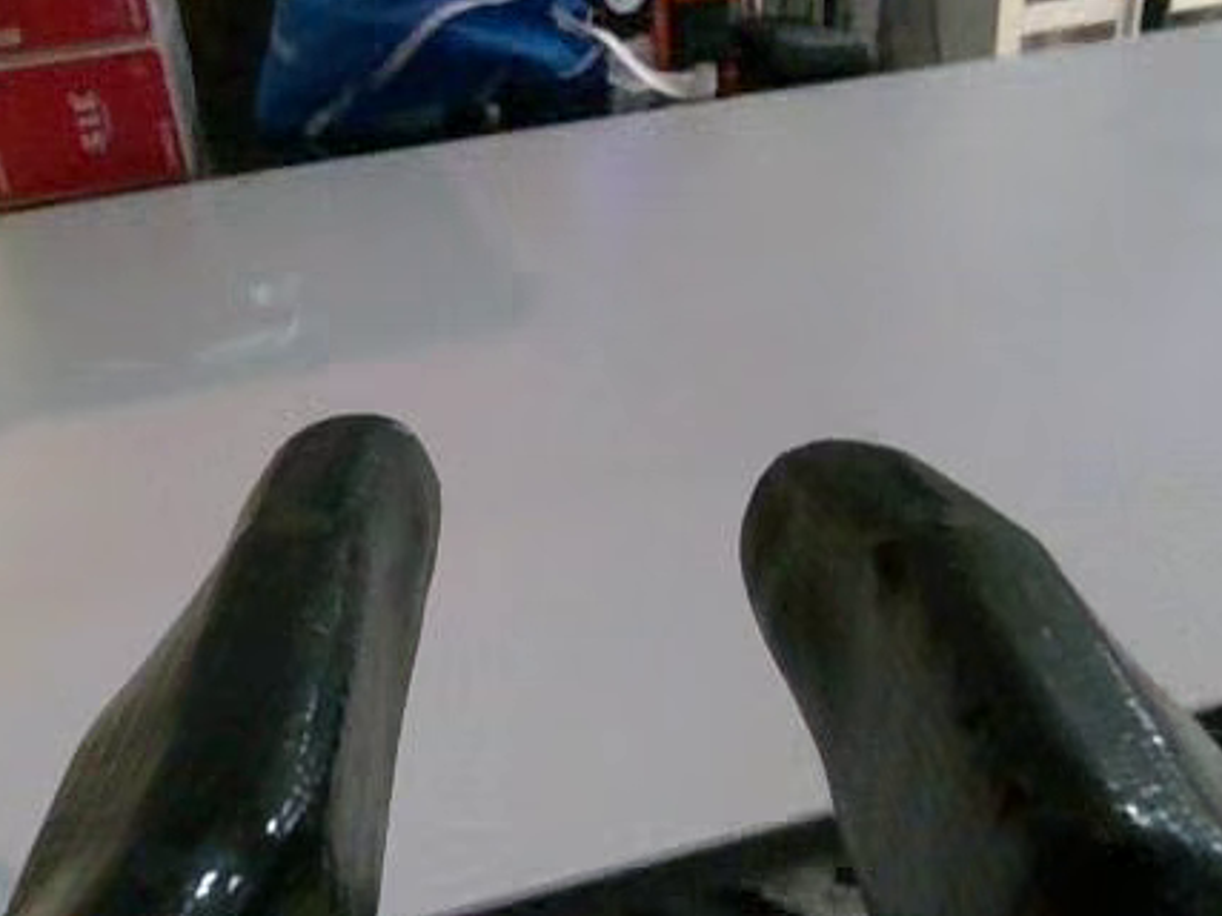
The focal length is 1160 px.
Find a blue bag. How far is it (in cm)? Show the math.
Location: (393, 38)
Endpoints: (265, 60), (586, 20)
Apparent size = sqrt((586 - 265)^2 + (60 - 20)^2) = 323 px
Real size ≈ 26.4 cm
Distance = focal length * real size / apparent size = 1160 * 26.4 / 323 = 94.8 cm
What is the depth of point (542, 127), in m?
0.98
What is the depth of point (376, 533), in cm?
7.7
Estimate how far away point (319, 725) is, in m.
0.06
